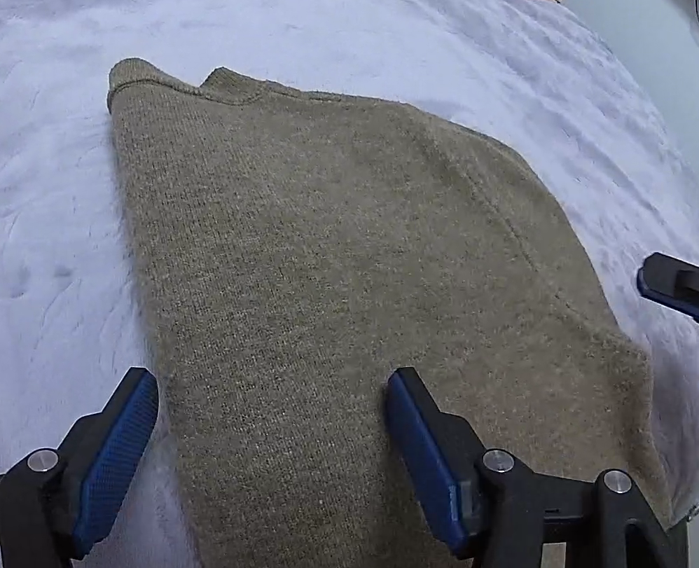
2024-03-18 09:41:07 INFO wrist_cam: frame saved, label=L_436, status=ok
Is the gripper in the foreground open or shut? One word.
Open

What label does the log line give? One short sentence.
The label in the log line is L_436.

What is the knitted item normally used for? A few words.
Wearing to keep warm

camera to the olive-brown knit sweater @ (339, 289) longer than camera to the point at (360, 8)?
Nope.

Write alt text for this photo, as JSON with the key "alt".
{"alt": "A brown knit garment lying on a pale fuzzy surface, with black and blue gripper fingers in the foreground"}

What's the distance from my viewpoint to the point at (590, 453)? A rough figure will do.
0.15 metres from the camera.

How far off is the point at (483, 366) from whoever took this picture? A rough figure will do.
Roughly 0.16 metres.

